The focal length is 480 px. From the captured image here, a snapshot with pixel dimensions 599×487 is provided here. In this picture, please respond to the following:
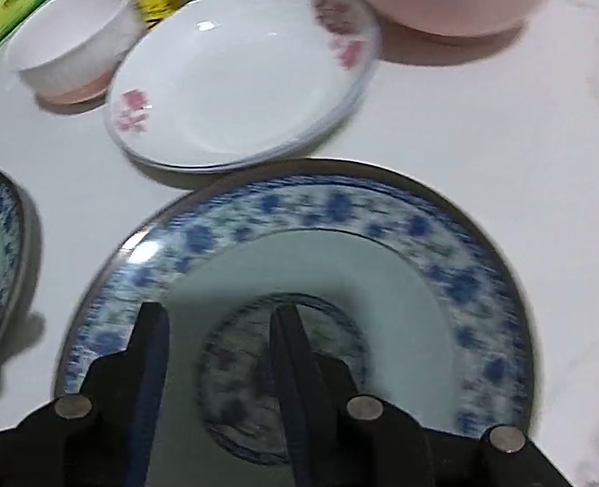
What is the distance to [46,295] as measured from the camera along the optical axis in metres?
0.241

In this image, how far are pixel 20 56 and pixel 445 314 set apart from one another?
1.103 feet

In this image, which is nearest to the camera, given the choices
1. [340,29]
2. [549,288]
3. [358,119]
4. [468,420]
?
[468,420]

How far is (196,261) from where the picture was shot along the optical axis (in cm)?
22.0

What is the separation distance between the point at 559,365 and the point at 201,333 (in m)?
0.154

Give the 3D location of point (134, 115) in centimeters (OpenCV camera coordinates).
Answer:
(-10.1, -7.9, 27.4)

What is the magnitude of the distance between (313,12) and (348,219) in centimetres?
16.2

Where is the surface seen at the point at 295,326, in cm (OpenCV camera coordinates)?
(-0.1, 2.0, 11.5)

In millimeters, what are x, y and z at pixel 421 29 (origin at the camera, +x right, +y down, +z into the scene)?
(71, -115, 238)

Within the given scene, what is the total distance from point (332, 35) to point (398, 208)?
14.1cm

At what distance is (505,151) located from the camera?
0.726ft

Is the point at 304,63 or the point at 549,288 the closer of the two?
the point at 549,288

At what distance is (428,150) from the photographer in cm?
23.3

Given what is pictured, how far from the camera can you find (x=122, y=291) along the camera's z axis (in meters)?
0.212

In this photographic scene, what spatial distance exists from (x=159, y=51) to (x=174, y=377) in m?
0.218

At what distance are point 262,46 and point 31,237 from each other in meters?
0.199

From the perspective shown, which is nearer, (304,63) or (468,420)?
(468,420)

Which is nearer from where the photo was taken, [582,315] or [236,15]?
[582,315]

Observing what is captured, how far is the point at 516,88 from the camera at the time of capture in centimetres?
23.9

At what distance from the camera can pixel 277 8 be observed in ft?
0.980

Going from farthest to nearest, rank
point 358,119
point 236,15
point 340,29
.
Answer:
1. point 236,15
2. point 340,29
3. point 358,119

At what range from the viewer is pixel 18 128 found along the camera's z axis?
335 millimetres

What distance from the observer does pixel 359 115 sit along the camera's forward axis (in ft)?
0.835
